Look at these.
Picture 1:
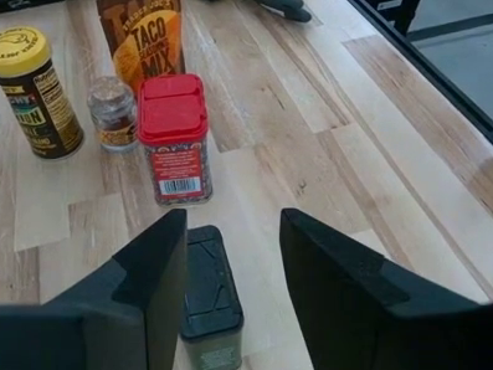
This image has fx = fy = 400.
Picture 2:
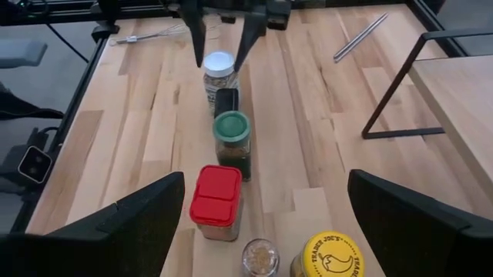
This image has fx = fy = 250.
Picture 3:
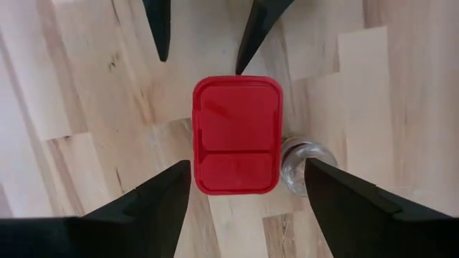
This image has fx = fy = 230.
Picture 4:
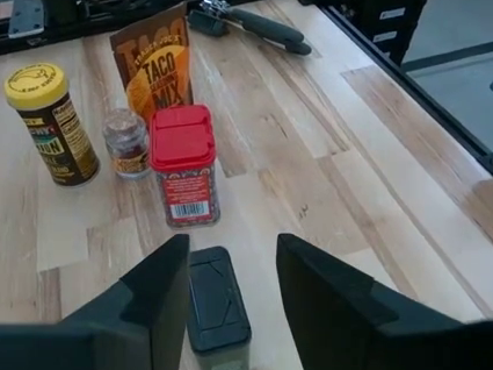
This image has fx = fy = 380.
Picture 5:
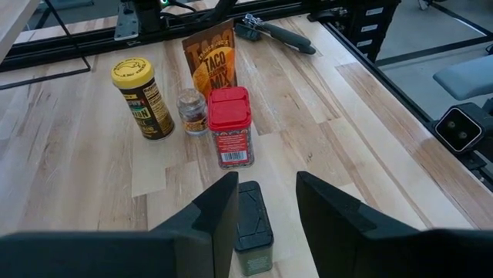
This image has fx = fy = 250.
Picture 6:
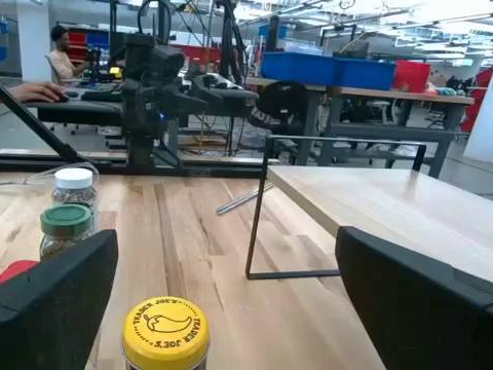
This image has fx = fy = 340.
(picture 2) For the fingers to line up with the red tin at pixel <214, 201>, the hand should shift 42 millimetres left.
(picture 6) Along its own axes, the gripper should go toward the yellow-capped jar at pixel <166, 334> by 27 millimetres left and 83 millimetres down.
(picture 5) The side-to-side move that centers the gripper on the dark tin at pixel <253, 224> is 7 millimetres left.
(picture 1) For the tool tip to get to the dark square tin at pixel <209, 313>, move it 7 millimetres left, 76 millimetres down and 56 millimetres forward.
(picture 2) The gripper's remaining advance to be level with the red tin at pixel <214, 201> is 126 millimetres.
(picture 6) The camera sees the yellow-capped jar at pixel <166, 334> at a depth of 180 millimetres.
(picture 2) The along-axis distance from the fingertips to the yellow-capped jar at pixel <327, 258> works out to 60 millimetres.
